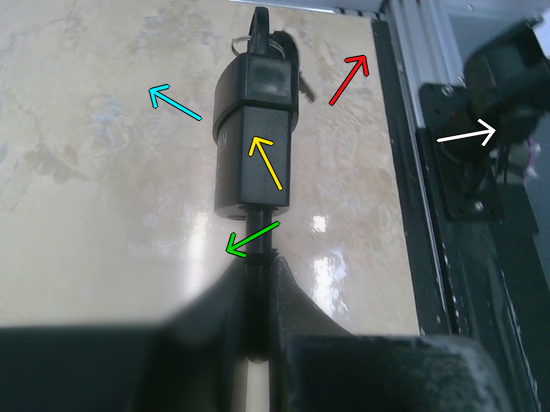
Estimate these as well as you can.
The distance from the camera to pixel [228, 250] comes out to 13.4 inches.
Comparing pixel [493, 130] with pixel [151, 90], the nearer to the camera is pixel [493, 130].
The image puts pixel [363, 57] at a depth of 18.7 inches.
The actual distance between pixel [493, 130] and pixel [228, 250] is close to 11.7 inches.
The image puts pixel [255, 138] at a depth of 4.1 inches.
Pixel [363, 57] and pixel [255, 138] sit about 17.2 inches from each other.
